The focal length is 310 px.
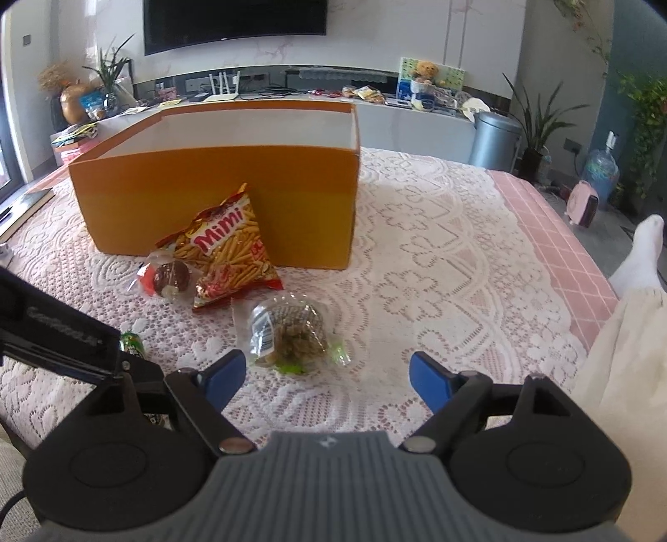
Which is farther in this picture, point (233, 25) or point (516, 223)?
point (233, 25)

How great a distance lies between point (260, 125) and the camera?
0.392 meters

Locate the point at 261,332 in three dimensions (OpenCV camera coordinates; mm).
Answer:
(-44, 38, 187)

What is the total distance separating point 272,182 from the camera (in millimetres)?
233

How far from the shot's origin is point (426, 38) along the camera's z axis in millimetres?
1379

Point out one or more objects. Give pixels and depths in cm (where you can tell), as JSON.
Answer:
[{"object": "orange box", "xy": [216, 195], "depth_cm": 24.1}, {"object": "red Mimi bag", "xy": [226, 250], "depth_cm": 21.7}, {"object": "lace cloth", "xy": [437, 271]}, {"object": "clear snack bag", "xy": [291, 330]}]

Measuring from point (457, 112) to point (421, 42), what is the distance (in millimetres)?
477

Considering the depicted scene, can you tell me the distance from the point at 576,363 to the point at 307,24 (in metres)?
1.844

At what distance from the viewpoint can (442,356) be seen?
0.224 m

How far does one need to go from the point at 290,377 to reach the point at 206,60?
2.069 m

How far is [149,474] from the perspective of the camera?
0.042 metres

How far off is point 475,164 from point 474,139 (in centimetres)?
16.6

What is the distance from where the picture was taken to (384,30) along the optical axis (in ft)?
4.519

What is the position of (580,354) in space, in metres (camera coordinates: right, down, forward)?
(0.237, 0.078, 0.221)

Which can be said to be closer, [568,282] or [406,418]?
[406,418]

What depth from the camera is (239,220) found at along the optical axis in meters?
0.224

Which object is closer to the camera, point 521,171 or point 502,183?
point 502,183

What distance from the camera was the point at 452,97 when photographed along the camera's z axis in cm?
151.4
